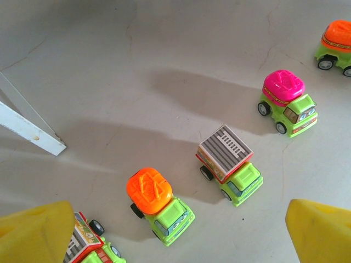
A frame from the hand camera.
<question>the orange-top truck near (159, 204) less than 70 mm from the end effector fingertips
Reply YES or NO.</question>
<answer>YES</answer>
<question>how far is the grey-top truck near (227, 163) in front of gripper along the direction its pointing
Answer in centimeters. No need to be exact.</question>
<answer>5 cm</answer>
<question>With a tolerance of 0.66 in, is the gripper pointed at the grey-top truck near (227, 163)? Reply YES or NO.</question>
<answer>NO</answer>
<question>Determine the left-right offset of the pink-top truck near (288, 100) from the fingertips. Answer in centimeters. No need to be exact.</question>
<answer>9 cm right</answer>
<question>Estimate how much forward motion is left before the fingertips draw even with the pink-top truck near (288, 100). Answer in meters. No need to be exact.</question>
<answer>0.09 m</answer>
